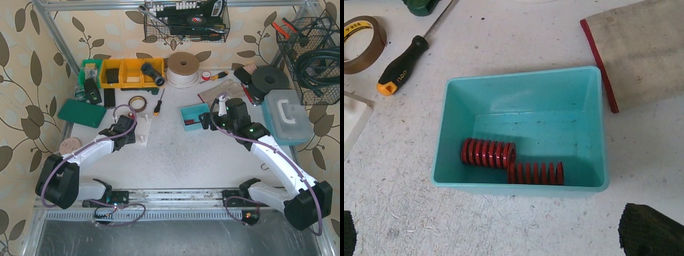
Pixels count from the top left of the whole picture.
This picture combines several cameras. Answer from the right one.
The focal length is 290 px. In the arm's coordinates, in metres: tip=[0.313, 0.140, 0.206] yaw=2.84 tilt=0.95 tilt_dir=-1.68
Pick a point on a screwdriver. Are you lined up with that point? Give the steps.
Screwdriver: at (412, 59)
Where the gripper would land if lowered vertically: (537, 249)
Error right in the picture ~ -0.149 m
Error up in the picture ~ 0.241 m
Picture right, in the arm's axes = (cos(yaw), sin(yaw)) = (cos(2.84), sin(2.84)) = (-0.955, 0.297)
Picture up, in the arm's axes = (-sin(yaw), cos(yaw)) = (-0.297, -0.955)
Move = error right * picture right + error up * picture up = -0.149 * (-0.955, 0.297) + 0.241 * (-0.297, -0.955) = (0.071, -0.274) m
Target = tip + move = (0.313, 0.140) + (0.071, -0.274) = (0.384, -0.134) m
Length of the move = sqrt(0.071**2 + (-0.274)**2) = 0.283 m
Lined up (within 0.02 m)? 0.283 >= 0.02, so no
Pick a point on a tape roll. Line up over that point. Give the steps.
Tape roll: at (357, 43)
Where the gripper would land if lowered vertically: (537, 249)
Error right in the picture ~ -0.262 m
Error up in the picture ~ 0.308 m
Picture right, in the arm's axes = (cos(yaw), sin(yaw)) = (cos(2.84), sin(2.84)) = (-0.955, 0.297)
Picture up, in the arm's axes = (-sin(yaw), cos(yaw)) = (-0.297, -0.955)
Move = error right * picture right + error up * picture up = -0.262 * (-0.955, 0.297) + 0.308 * (-0.297, -0.955) = (0.159, -0.372) m
Target = tip + move = (0.313, 0.140) + (0.159, -0.372) = (0.472, -0.232) m
Length of the move = sqrt(0.159**2 + (-0.372)**2) = 0.405 m
Lined up already (within 0.02 m)? 0.405 >= 0.02, so no
